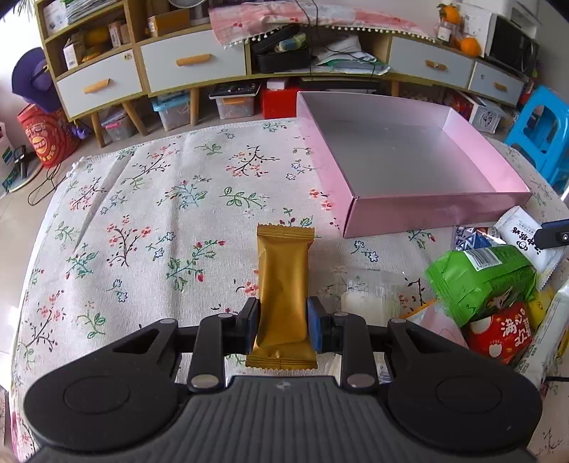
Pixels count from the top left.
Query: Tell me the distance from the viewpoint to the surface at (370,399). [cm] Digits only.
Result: 5.3
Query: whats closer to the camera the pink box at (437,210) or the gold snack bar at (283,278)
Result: gold snack bar
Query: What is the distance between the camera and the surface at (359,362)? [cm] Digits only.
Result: 6.9
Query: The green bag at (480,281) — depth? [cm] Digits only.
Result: 13.9
